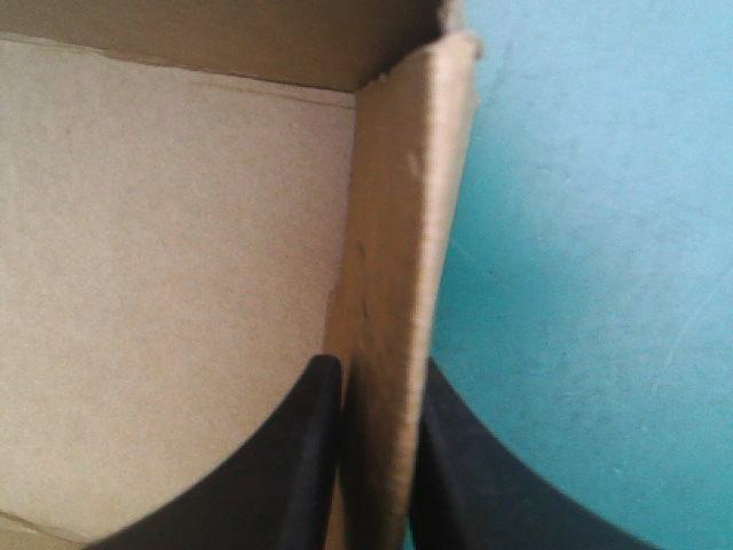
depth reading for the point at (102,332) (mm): 190
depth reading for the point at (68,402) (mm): 197
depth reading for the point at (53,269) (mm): 188
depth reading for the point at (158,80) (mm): 161
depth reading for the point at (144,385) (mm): 191
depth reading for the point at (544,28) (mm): 155
